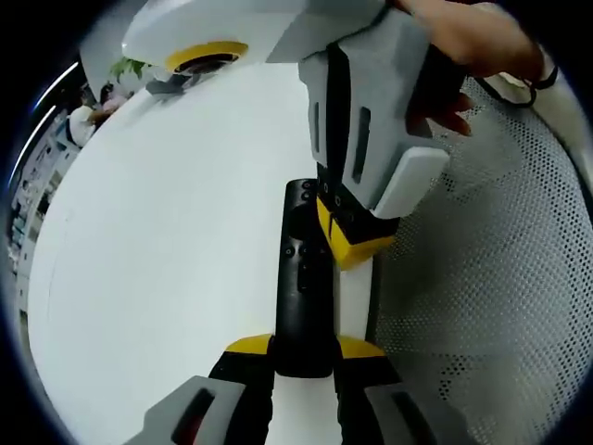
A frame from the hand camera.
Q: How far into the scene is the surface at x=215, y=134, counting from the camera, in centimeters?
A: Its depth is about 21.9 cm.
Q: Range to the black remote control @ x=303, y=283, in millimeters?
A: Roughly 125 mm from the viewpoint.
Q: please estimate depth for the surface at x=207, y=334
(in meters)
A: Somewhere near 0.122 m.
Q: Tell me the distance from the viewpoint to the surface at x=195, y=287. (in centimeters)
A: That's 13.7 cm.
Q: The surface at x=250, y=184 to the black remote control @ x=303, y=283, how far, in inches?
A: Looks like 4.3 in.
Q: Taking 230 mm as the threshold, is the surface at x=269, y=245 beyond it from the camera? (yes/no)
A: No.
